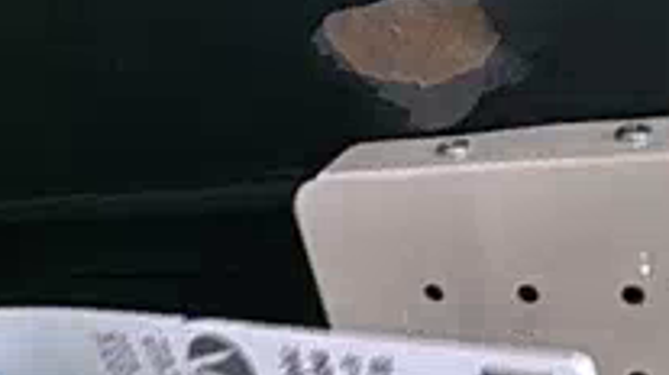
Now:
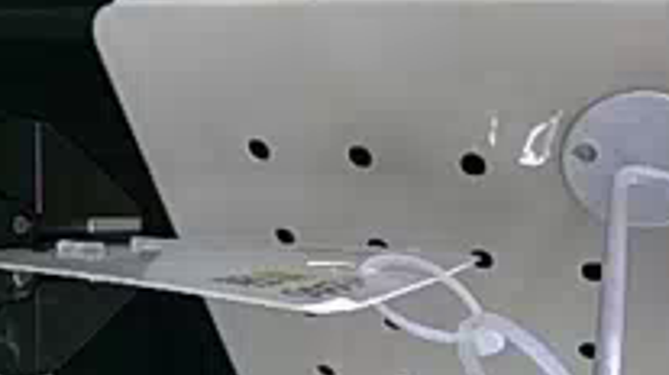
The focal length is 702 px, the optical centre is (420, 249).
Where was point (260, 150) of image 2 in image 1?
[434, 293]
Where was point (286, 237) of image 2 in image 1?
hidden
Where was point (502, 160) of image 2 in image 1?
[659, 289]
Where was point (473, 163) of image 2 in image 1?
[632, 294]
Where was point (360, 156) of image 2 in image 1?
[528, 293]
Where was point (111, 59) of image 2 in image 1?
[308, 225]
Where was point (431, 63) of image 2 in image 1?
[597, 212]
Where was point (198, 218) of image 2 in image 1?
hidden
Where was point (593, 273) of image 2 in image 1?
out of view
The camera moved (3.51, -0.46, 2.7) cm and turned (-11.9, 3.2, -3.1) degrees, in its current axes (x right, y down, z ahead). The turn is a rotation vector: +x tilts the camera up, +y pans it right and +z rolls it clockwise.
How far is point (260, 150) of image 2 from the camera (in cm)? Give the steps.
Same point in image 1: (434, 293)
Lens distortion: small
Without the rotation = (434, 293) rotated by (11.9, -3.2, 3.1) degrees = (396, 146)
Disparity in x = 396 - 260 = 136 px
Pixels from centre = 396 - 420 = -24 px
Depth = (focal length * move right - pixels from centre * move ahead) / disparity = (702 * 3.51 - (-24) * 2.7) / 136 = (2464.02 - (-64.8)) / 136 = 2528.82 / 136 = 18.6 cm
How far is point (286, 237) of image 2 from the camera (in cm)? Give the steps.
Same point in image 1: hidden, so can't triangulate
Depth by eye: about 20.0 cm
